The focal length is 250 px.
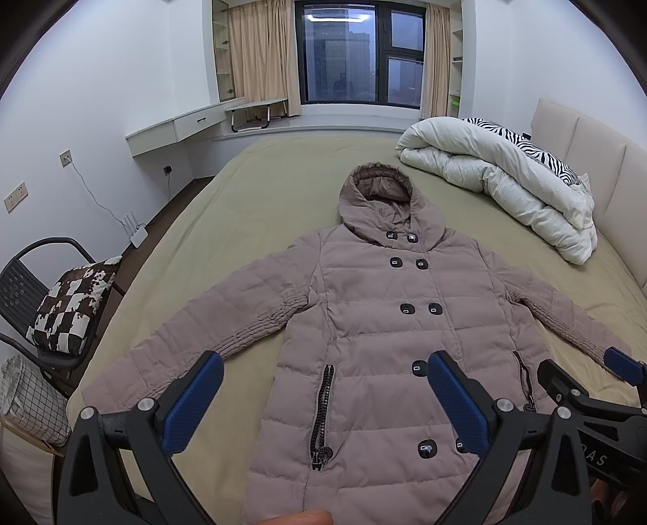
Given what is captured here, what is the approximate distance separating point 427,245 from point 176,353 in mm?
540

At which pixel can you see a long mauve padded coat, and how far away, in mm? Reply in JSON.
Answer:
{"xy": [376, 323], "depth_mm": 377}

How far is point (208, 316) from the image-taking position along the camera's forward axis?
1.258 ft

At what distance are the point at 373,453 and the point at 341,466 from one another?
40mm

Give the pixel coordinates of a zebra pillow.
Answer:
(549,161)

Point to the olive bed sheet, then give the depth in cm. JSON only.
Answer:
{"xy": [259, 202], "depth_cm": 73.9}

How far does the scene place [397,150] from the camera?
102.6 cm

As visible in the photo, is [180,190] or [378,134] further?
[180,190]

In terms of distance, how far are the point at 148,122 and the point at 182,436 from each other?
2326 mm

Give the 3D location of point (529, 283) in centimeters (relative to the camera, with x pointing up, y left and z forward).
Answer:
(-1.6, -46.7, 42.1)

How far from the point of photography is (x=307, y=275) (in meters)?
0.46

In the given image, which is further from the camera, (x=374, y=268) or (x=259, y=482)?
(x=374, y=268)

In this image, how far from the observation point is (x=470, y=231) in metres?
0.62

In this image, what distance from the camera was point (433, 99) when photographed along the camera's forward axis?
2045mm

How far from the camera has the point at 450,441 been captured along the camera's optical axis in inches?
8.88

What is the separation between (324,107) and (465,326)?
9.722 feet

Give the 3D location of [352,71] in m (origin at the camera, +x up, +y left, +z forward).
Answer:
(2.443, -0.331, 2.169)

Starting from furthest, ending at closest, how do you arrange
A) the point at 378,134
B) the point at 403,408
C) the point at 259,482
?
1. the point at 378,134
2. the point at 403,408
3. the point at 259,482

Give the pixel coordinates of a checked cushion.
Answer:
(69, 307)

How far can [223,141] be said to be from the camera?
2056mm

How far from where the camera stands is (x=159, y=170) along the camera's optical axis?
68.74 inches
